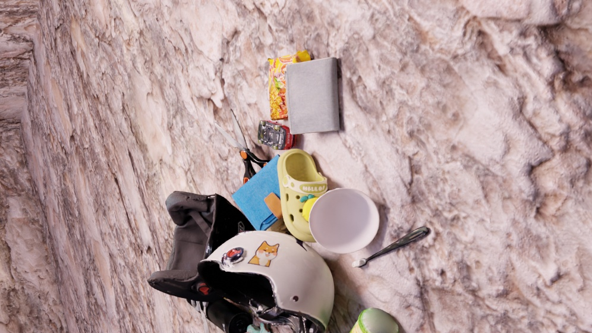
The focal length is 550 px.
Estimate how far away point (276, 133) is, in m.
1.093
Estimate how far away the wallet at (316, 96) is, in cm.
100.1
